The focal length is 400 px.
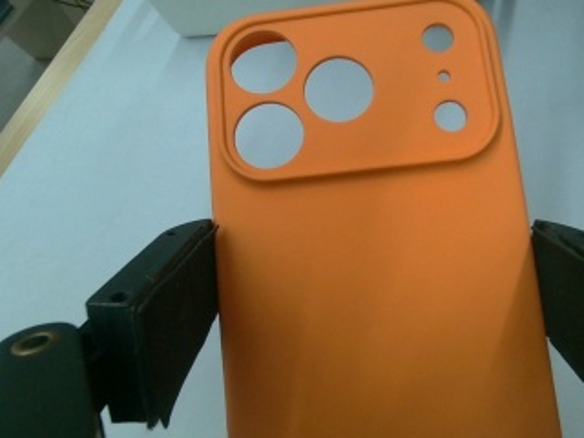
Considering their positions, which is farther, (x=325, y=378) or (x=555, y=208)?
(x=555, y=208)

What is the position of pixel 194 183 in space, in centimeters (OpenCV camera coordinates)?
(-7.0, -2.6, 29.6)

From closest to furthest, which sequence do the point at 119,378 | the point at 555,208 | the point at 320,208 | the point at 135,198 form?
1. the point at 119,378
2. the point at 320,208
3. the point at 555,208
4. the point at 135,198

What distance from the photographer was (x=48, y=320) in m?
0.293

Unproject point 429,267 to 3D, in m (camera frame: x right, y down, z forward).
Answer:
(0.029, 0.010, 0.081)

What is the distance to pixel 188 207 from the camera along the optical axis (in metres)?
0.288

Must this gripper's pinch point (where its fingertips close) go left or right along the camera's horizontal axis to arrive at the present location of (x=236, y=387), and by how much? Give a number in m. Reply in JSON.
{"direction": "left", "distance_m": 0.032}

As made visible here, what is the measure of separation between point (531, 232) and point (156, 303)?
0.076 metres

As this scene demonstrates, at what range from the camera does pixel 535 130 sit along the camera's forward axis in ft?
0.695

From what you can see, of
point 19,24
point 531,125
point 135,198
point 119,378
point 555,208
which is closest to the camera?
point 119,378

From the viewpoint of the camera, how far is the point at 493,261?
0.080 metres

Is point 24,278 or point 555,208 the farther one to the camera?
point 24,278

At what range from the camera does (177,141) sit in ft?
1.061

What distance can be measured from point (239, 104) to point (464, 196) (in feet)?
0.177

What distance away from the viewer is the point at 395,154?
0.275 ft

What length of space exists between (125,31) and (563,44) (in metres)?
0.404

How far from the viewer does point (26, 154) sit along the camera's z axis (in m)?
0.395

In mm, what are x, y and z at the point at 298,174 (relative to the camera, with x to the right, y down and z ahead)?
(2, -10, 86)

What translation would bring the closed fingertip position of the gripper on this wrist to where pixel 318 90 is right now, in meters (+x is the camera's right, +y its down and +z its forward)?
(0.000, -0.102, 0.177)

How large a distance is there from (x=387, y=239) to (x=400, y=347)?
2.2cm

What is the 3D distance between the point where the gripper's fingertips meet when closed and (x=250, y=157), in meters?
0.188

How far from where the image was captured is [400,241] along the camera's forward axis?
0.271ft

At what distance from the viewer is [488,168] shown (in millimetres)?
82

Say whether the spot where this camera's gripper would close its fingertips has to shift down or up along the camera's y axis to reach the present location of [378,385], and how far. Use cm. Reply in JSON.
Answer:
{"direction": "down", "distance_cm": 2.7}

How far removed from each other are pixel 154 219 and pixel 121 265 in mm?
38

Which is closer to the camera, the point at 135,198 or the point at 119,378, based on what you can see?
the point at 119,378
